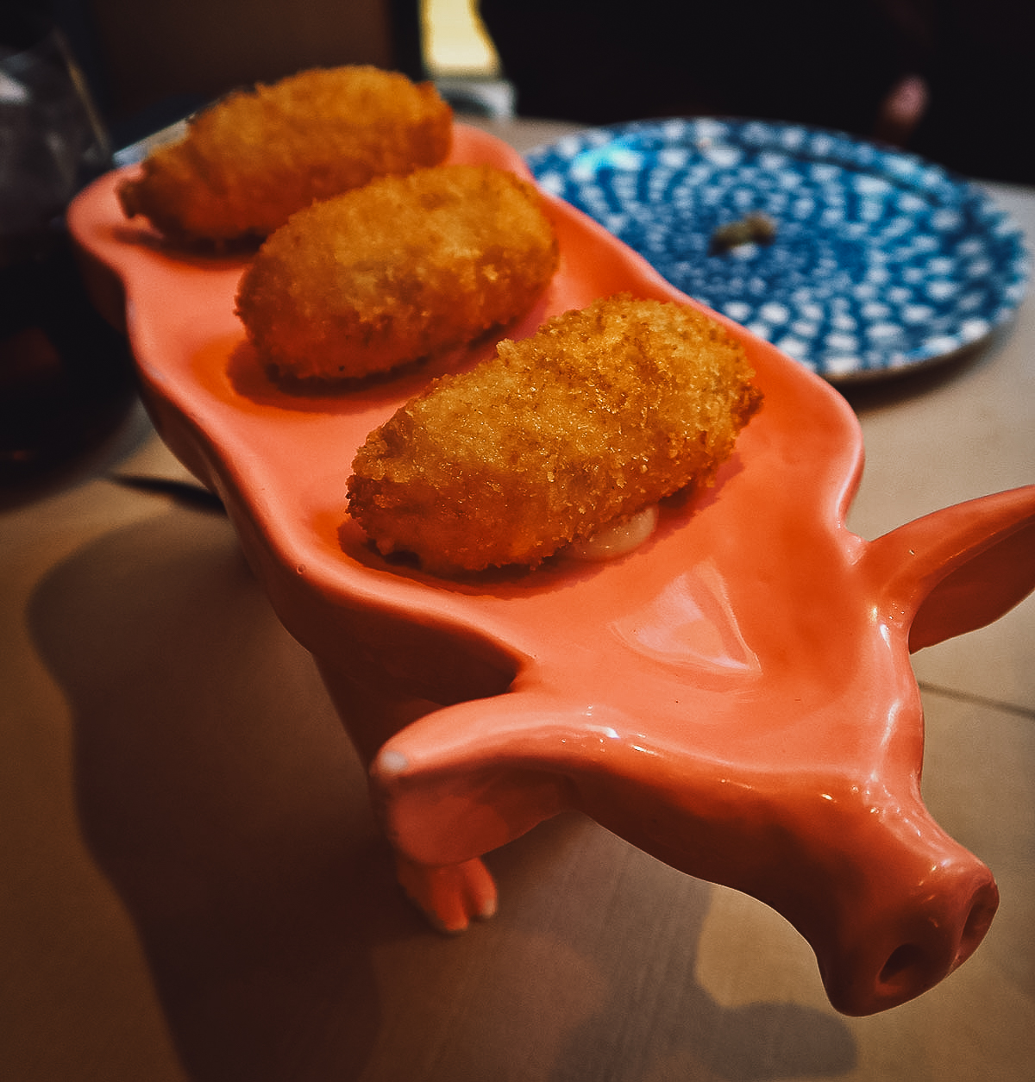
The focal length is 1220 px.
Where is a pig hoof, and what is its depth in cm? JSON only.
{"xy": [448, 891], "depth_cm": 21.5}
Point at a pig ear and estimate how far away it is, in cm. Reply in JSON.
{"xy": [472, 776], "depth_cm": 15.0}
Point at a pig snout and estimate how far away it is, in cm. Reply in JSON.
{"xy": [902, 922], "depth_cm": 14.6}
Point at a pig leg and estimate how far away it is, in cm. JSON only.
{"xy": [412, 875], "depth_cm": 21.6}
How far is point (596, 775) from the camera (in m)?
0.153
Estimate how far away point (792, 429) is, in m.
0.203
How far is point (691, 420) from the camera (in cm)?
19.1
